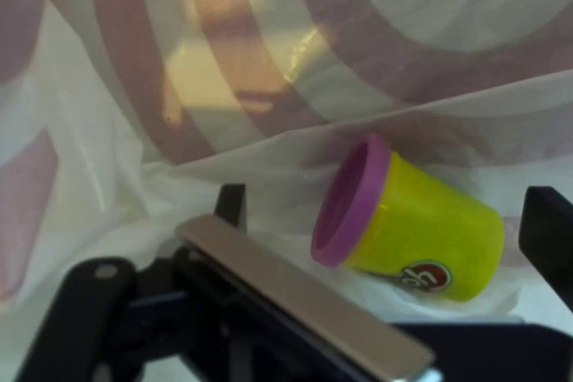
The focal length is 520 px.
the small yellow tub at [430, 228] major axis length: 6.6 centimeters
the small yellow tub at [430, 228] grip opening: 4.2 centimeters
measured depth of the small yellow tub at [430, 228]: 17.8 centimeters
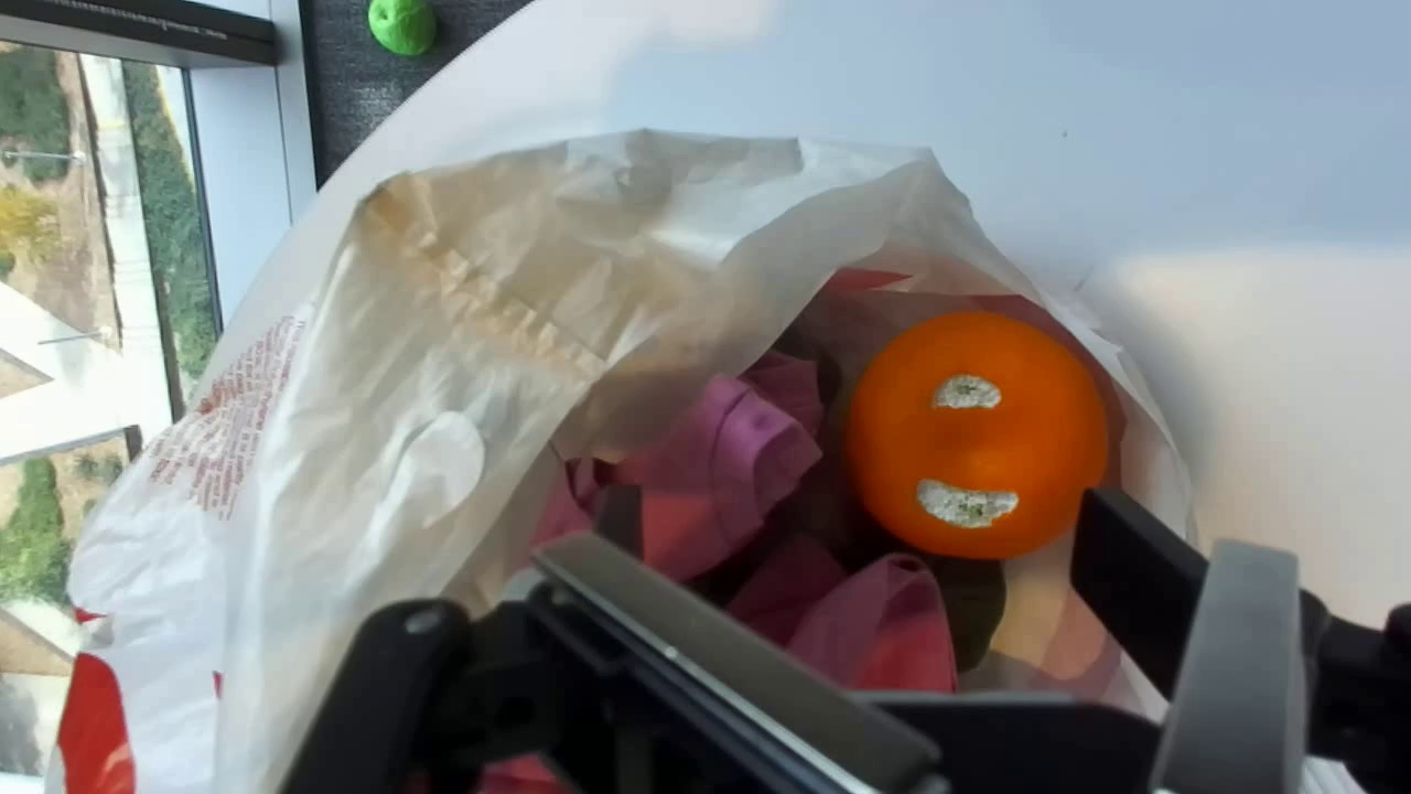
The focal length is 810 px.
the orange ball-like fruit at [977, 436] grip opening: 7.3 centimeters
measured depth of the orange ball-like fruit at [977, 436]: 22.4 centimeters
